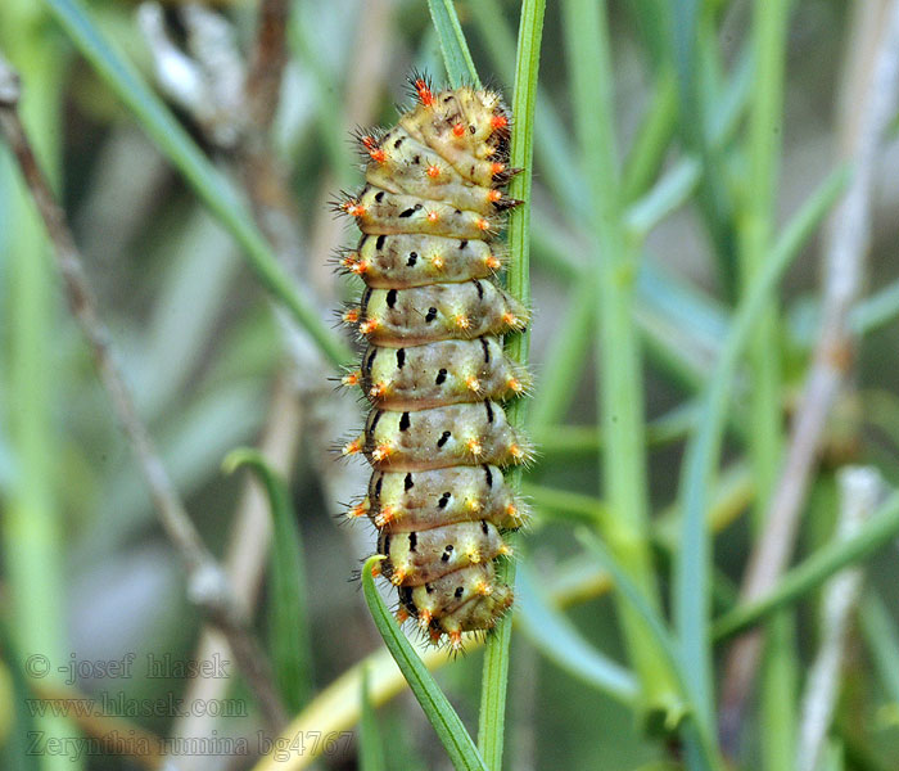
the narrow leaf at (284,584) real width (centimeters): 0.2
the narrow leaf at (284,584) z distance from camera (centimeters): 9.1
